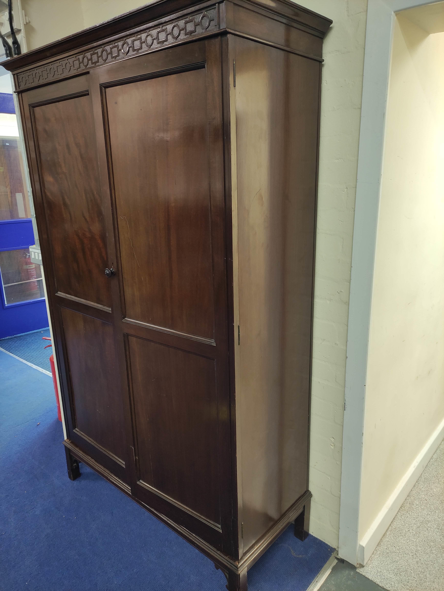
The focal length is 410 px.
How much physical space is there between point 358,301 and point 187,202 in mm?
700

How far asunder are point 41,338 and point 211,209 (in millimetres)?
3537

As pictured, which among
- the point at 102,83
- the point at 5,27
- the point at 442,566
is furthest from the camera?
the point at 5,27

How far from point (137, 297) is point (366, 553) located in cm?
140

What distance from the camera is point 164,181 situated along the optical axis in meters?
1.30

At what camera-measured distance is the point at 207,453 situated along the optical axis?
1441 millimetres

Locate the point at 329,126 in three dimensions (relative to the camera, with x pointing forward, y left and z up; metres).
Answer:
(1.42, -0.37, 0.58)

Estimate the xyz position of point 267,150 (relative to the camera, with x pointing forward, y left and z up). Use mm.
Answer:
(1218, -135, 432)

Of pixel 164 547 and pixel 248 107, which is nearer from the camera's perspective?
pixel 248 107

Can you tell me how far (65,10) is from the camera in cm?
210

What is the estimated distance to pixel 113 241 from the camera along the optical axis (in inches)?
59.8

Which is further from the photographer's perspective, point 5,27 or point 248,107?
point 5,27

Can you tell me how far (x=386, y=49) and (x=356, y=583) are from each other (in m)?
1.90

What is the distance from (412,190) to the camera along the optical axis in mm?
1553

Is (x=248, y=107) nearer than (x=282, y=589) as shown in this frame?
Yes

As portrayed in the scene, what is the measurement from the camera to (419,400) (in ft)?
6.72

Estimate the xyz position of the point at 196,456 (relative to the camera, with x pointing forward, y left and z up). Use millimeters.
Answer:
(1482, 92, -585)

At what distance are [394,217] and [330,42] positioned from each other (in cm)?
63

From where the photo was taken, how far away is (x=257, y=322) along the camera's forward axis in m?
1.31

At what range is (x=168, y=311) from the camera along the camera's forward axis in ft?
4.64

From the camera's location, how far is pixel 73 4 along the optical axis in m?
2.12

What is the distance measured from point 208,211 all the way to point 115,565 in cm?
151

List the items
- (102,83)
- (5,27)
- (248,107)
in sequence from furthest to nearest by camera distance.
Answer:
(5,27) > (102,83) > (248,107)
